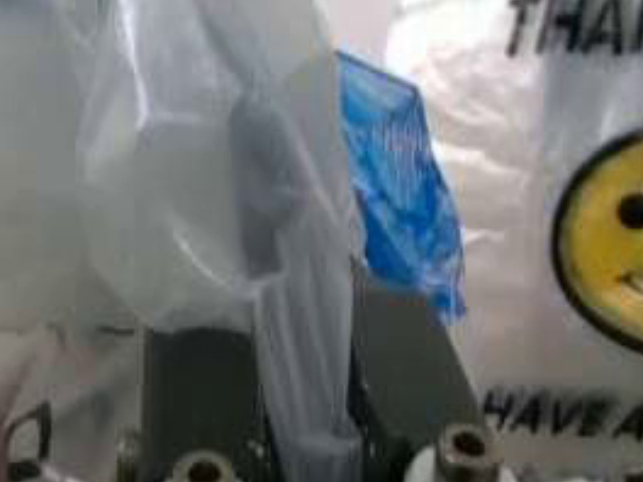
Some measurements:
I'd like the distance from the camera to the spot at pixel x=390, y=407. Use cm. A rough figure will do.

The spot at pixel x=390, y=407 sits about 11 cm away.

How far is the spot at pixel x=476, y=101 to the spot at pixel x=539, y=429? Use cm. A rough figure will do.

Just about 13 cm.

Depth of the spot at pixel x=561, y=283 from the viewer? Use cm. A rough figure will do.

Maybe 41 cm.

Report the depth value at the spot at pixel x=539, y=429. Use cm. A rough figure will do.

I'd say 42 cm.

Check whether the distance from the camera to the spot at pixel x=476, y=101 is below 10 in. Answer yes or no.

no

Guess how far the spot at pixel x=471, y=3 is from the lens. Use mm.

433 mm, roughly.

